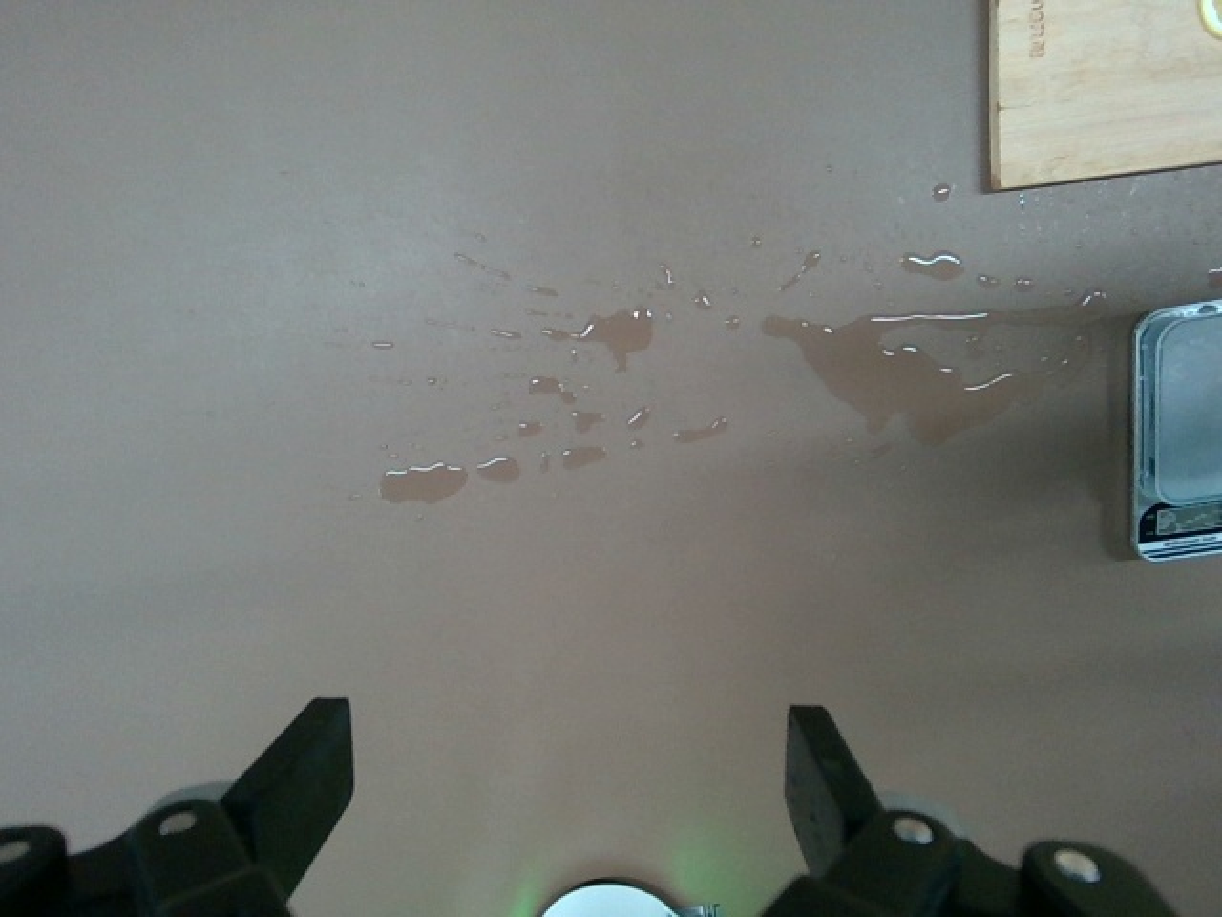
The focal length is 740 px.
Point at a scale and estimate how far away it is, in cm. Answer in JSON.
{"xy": [1177, 342], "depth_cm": 53.7}
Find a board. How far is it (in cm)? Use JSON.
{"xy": [1104, 86], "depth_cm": 52.1}
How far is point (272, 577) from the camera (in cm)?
63.2
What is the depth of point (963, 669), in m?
0.64
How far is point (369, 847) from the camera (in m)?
0.69
